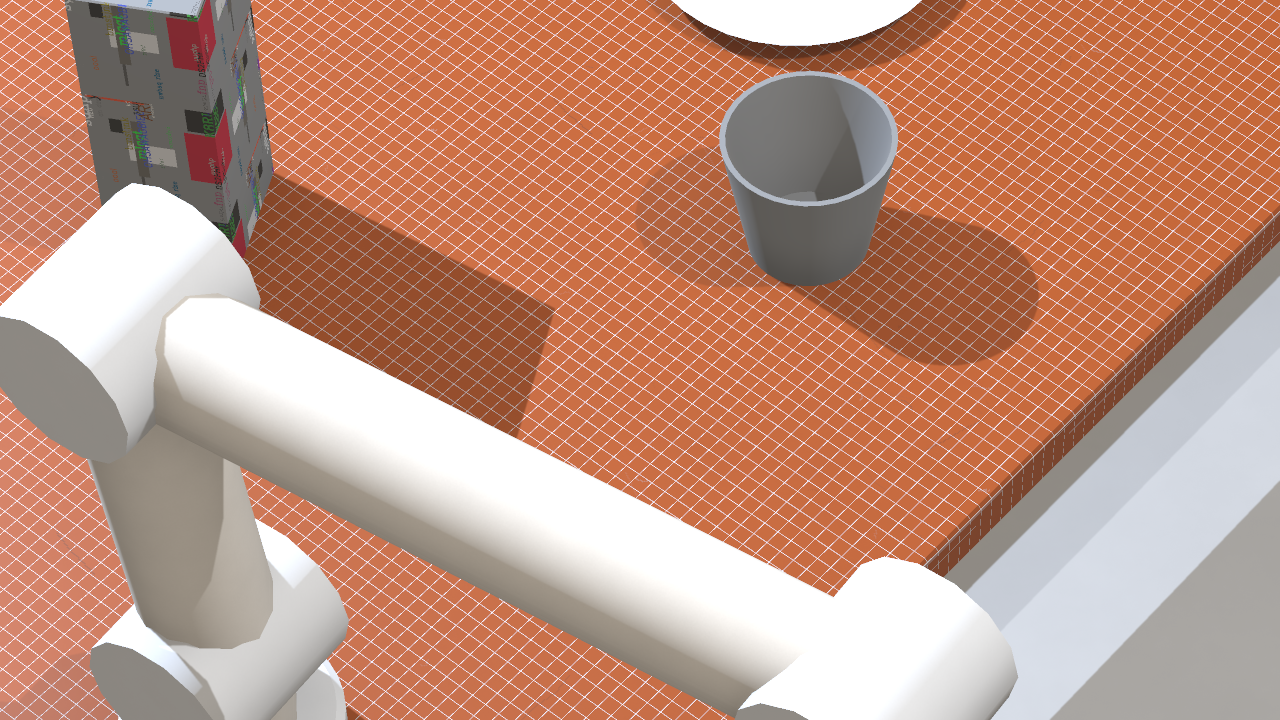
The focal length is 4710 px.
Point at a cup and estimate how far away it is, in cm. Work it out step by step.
Pixel: (808, 172)
Opposite edges: (789, 73), (847, 274)
Size in the image = √((847 − 789)² + (274 − 73)²) = 209 px
Actual size ≈ 10.6 cm
Depth = focal length × actual size ÷ size in the image = 4710 × 10.6 ÷ 209 = 238.9 cm
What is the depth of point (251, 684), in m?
2.113
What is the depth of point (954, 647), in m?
1.891
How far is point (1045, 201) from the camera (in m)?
2.417
